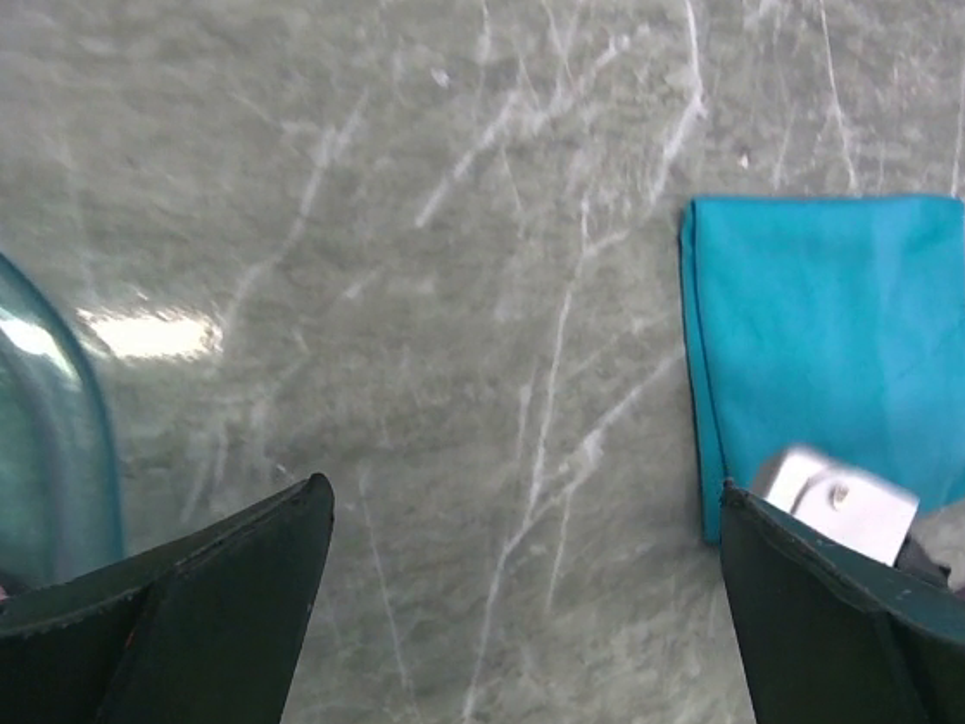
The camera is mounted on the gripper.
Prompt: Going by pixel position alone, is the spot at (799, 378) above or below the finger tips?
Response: above

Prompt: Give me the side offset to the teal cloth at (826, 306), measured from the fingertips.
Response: right: 16.2 centimeters

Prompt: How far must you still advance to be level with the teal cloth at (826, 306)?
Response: around 21.8 centimeters

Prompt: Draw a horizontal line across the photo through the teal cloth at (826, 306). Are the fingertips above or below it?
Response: below

